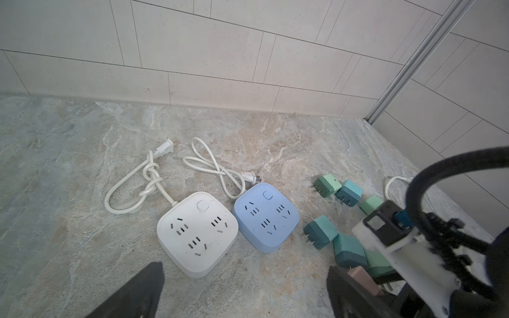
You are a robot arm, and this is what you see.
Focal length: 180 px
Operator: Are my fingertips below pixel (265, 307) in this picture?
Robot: No
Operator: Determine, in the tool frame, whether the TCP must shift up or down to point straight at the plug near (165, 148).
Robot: Down
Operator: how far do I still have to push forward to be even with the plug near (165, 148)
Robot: 0.273 m
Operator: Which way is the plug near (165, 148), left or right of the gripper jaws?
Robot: Left
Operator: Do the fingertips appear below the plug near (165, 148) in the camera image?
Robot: Yes
